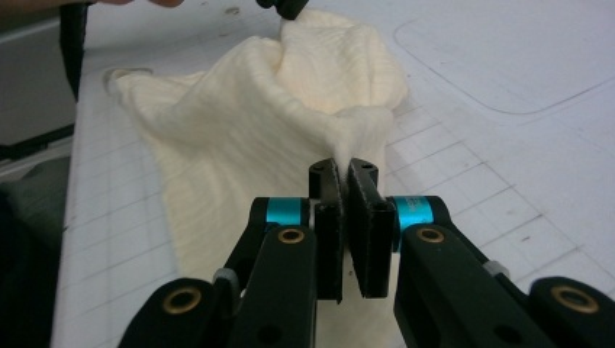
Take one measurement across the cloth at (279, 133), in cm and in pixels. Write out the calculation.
Real size ≈ 17.0 cm
Edges: (163, 175), (406, 89)
Size in the image = √((406 - 163)² + (175 - 89)²) = 258 px
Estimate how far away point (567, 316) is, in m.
0.049
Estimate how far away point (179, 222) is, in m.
0.181
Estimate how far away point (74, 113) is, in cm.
135.0
